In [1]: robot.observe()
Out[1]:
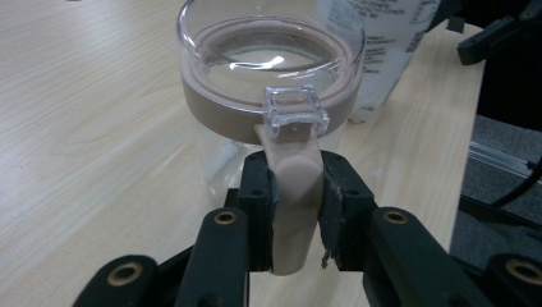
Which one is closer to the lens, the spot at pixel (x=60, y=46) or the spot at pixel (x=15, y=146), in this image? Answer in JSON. {"estimate": "spot at pixel (x=15, y=146)"}
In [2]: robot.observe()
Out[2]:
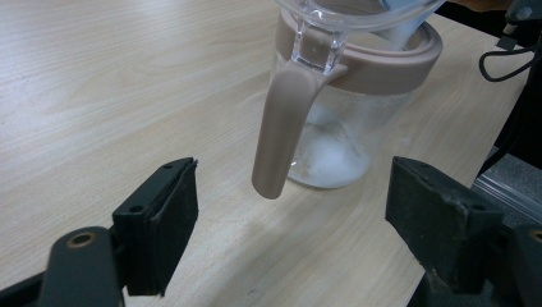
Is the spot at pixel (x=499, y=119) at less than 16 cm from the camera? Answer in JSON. {"estimate": false}
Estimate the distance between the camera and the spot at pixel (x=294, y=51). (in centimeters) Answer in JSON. {"estimate_cm": 11.0}
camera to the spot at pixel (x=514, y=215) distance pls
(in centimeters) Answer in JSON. {"estimate_cm": 95.5}
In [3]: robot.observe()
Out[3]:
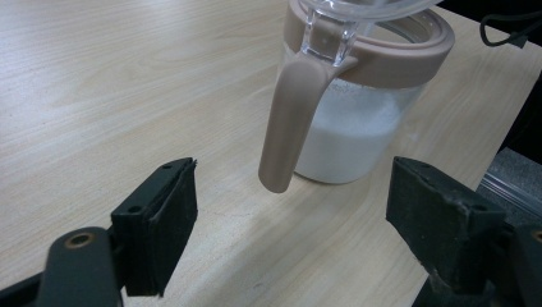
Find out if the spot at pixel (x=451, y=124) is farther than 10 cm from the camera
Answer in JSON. {"estimate": true}
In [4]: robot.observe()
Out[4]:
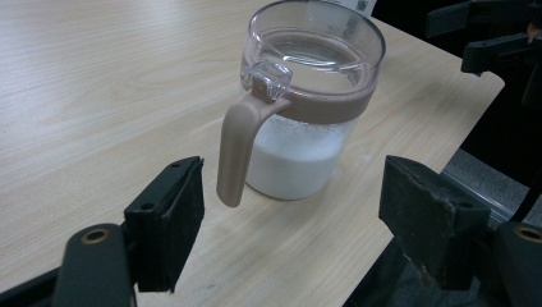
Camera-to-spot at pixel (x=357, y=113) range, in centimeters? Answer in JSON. {"estimate_cm": 15.4}
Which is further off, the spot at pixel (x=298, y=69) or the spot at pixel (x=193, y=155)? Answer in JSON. {"estimate": "spot at pixel (x=193, y=155)"}
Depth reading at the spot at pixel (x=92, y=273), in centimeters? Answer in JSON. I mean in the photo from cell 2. {"estimate_cm": 5.5}
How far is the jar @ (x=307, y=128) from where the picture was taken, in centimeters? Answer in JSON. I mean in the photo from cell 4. {"estimate_cm": 15.2}
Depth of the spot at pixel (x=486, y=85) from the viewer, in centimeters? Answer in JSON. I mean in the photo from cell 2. {"estimate_cm": 30.4}
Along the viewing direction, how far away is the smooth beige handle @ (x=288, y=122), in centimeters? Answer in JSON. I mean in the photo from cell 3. {"estimate_cm": 11.1}
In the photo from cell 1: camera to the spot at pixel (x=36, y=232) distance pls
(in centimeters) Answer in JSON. {"estimate_cm": 16.1}
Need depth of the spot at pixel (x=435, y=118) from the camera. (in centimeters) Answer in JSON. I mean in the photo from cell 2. {"estimate_cm": 25.0}
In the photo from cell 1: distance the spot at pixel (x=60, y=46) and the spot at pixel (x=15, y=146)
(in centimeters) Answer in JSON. {"estimate_cm": 15.0}
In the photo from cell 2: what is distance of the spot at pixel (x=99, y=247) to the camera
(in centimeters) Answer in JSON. {"estimate_cm": 6.2}
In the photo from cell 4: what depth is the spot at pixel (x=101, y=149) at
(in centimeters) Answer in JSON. {"estimate_cm": 21.0}
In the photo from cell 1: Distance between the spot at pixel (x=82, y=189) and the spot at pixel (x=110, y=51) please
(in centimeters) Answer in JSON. {"estimate_cm": 18.0}
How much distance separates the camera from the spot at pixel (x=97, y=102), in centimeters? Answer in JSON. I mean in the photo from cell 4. {"estimate_cm": 24.3}
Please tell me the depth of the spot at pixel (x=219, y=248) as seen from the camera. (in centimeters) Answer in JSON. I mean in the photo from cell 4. {"estimate_cm": 17.3}
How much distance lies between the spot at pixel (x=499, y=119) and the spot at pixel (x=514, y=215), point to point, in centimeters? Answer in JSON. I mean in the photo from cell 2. {"estimate_cm": 96.7}
